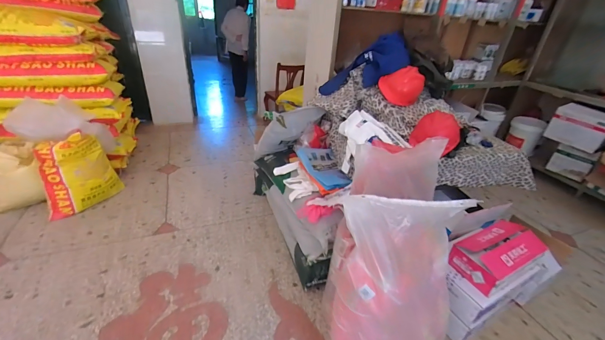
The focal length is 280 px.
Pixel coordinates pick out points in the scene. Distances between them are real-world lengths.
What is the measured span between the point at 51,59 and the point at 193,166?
1091 millimetres

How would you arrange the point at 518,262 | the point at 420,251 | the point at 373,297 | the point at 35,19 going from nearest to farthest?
the point at 373,297 → the point at 420,251 → the point at 518,262 → the point at 35,19

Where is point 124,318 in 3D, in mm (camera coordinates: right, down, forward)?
(-788, 658, 1234)

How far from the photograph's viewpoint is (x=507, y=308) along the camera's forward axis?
4.500 ft

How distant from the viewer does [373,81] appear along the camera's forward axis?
4.817 ft

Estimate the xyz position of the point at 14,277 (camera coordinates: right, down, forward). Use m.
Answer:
(-1.408, 0.527, 1.361)

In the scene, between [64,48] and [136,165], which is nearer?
[64,48]

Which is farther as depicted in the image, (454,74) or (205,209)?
(454,74)

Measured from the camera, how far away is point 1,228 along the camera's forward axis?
62.34 inches

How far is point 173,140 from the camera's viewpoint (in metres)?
2.639

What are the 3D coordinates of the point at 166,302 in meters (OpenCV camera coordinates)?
(-0.645, 0.629, 1.322)

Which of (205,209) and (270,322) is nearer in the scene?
(270,322)

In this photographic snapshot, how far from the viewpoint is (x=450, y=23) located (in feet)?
6.680

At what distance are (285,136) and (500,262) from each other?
3.989 feet

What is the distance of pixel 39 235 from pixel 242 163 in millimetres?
1306

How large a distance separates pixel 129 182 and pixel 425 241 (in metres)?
2.019

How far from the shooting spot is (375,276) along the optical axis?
877mm

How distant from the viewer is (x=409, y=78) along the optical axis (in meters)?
1.386

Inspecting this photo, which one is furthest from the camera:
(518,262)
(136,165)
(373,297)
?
(136,165)

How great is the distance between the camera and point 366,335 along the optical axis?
0.929 meters

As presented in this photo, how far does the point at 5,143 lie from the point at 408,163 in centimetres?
247.9

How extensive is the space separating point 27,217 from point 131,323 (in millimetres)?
1113

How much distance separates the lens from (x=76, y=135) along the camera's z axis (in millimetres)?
1701
